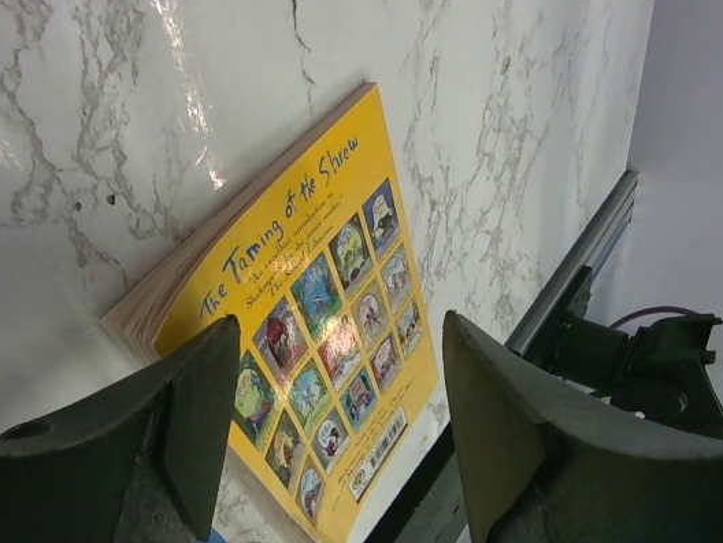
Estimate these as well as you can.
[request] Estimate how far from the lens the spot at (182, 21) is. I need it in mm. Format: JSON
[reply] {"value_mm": 137}
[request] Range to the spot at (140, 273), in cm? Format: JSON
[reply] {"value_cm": 14.8}
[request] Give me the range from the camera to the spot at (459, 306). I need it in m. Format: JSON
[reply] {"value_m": 0.344}
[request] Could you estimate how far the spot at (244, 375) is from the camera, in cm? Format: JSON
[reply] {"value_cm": 17.5}
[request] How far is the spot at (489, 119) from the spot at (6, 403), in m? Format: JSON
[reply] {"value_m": 0.265}
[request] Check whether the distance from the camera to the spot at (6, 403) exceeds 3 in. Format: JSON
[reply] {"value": true}
